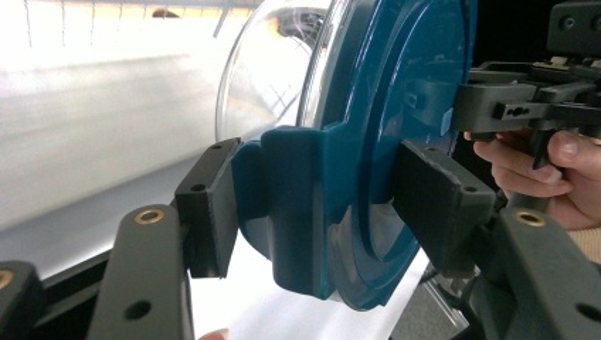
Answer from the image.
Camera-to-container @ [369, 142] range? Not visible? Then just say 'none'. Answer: About 10 centimeters.
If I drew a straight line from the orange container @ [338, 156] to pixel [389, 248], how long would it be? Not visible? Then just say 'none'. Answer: none
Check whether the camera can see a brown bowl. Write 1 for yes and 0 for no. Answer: 0
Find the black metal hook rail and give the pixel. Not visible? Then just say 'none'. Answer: none
